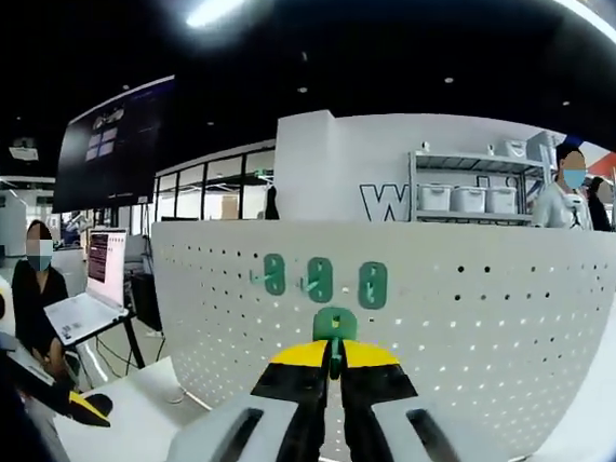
From where the picture was taken, the surface at x=436, y=355 is about 0.17 m away.
From where the picture was taken, the surface at x=521, y=282 is about 0.13 m away.
From where the picture was taken, the surface at x=494, y=311 is about 0.14 m away.
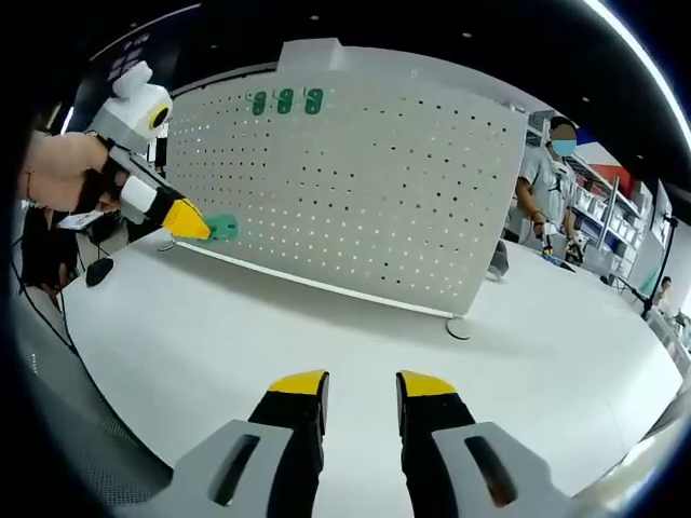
From where the picture was taken, the surface at x=263, y=153 is about 0.32 m away.
From where the picture was taken, the surface at x=443, y=120 is about 0.26 m away.
From where the picture was taken, the surface at x=347, y=280 is about 0.39 m away.
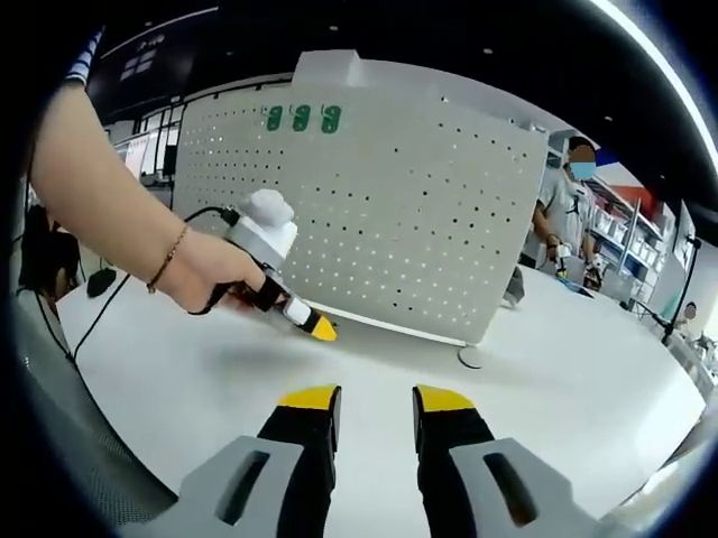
From where the picture was taken, the surface at x=296, y=370 is about 0.28 m away.
From where the picture was taken, the surface at x=231, y=260 is about 0.19 m away.
From where the picture was taken, the surface at x=518, y=358 is about 0.37 m away.
